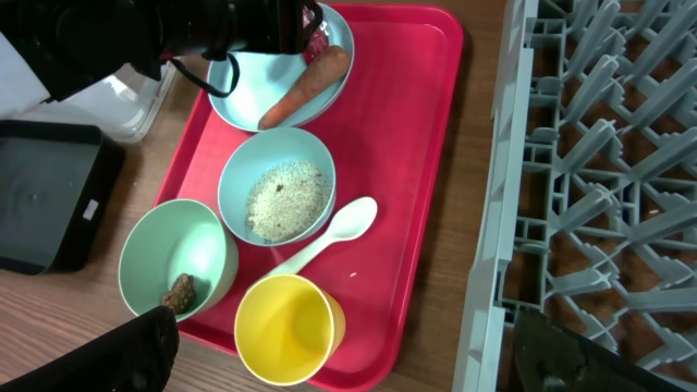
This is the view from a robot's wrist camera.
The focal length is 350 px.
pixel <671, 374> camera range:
10 inches
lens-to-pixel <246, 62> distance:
17 inches
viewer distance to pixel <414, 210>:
13 inches
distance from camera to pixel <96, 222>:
17 inches
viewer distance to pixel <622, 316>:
11 inches
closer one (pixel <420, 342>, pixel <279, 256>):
pixel <420, 342>
